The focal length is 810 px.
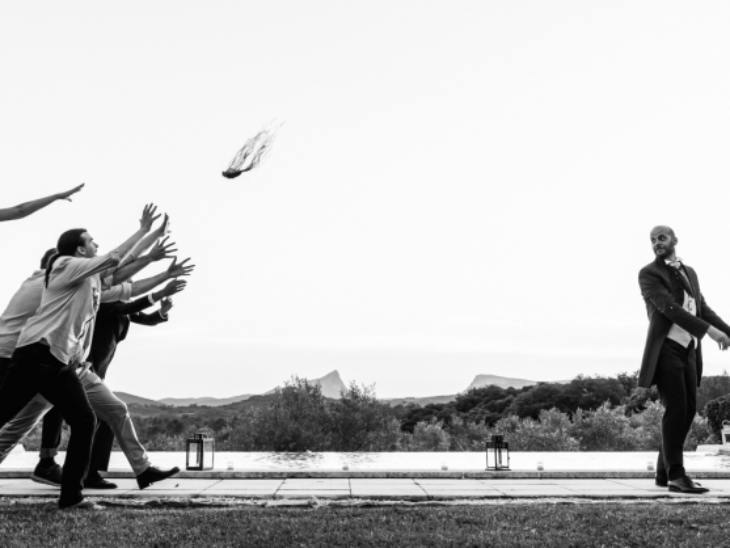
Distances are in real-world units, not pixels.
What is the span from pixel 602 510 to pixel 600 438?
54.6 feet

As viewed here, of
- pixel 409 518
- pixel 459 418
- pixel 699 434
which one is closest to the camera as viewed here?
pixel 409 518

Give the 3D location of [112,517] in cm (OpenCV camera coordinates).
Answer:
(-146, 141, 465)

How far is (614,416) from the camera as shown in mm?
23719

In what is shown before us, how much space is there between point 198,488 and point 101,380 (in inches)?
50.0

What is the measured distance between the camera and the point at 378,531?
432cm

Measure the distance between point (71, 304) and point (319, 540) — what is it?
7.44 ft

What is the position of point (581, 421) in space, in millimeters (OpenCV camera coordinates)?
(5891, 4022, 22358)

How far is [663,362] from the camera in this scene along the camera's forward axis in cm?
668

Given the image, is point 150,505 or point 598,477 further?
point 598,477

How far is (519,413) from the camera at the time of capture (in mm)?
33225

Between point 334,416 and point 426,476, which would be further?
point 334,416

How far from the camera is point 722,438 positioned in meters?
14.6

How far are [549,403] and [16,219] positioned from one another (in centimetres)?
3082

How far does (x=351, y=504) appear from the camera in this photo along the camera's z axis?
550 cm

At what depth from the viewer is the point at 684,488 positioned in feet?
21.1

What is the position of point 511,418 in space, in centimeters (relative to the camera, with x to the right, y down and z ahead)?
(472, 467, 2633)

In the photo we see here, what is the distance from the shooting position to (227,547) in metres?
3.94

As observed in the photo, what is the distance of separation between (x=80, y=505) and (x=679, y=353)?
4.73m

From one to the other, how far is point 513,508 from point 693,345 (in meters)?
2.54

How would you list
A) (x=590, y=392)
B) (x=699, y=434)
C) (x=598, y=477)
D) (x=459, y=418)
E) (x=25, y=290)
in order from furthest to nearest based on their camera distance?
(x=590, y=392) → (x=459, y=418) → (x=699, y=434) → (x=598, y=477) → (x=25, y=290)

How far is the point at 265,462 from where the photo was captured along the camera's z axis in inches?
366

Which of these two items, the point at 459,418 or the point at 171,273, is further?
the point at 459,418
